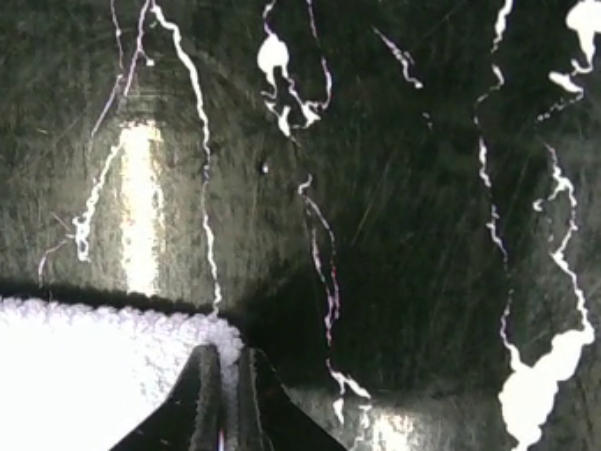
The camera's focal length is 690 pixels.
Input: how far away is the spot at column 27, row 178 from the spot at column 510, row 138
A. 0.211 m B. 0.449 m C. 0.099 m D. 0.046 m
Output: C
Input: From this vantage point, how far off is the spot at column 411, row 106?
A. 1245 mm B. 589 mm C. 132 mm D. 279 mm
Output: C
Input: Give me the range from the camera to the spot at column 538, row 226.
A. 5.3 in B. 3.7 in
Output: A
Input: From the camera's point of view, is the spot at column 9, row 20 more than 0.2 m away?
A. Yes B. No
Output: B
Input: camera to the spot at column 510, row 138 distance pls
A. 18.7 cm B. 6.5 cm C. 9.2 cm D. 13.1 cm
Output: D
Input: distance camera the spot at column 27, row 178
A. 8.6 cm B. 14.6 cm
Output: B
